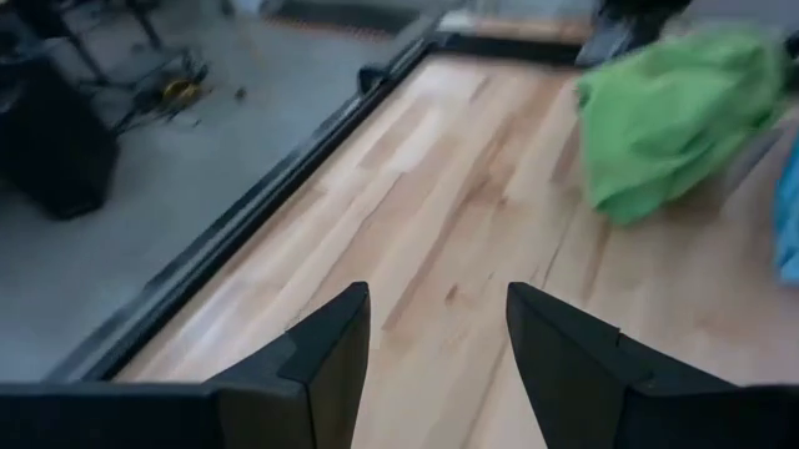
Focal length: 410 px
Counting only the direction the gripper points, the green towel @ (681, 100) is ahead of the jaw tips by 29 centimetres.
The horizontal and vertical correction to target the green towel is 25 centimetres right and 4 centimetres up.
